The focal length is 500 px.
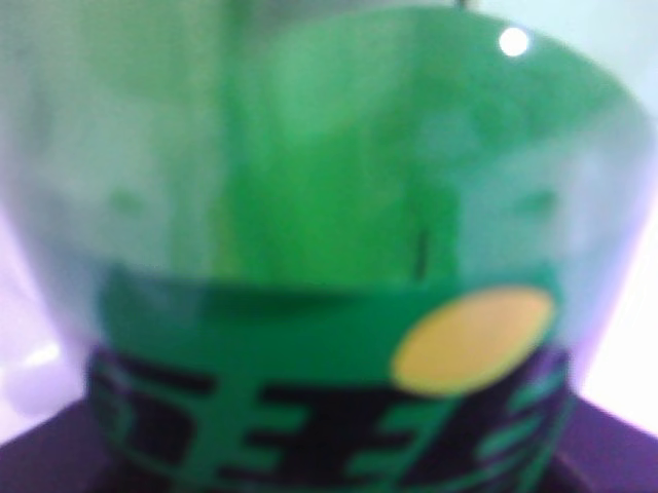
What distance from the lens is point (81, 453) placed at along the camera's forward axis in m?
0.06

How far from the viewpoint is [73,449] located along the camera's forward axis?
64mm

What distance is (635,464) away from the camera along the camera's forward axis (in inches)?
2.27

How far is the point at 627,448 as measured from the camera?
0.06 meters

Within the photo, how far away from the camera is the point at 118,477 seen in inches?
2.30

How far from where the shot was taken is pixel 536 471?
0.06 m

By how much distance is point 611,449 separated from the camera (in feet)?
0.20

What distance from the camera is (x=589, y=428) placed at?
0.07 metres

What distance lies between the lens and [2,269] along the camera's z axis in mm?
166
